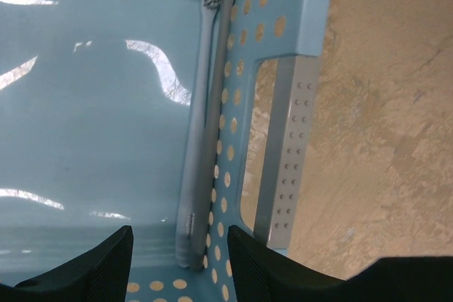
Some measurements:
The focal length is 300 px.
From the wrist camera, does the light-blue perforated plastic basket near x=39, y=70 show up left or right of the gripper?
left

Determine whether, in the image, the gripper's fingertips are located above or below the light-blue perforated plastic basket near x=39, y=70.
Below

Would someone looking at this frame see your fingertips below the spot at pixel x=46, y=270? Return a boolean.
False

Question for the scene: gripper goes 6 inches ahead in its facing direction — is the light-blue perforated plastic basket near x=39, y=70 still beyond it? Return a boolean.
False

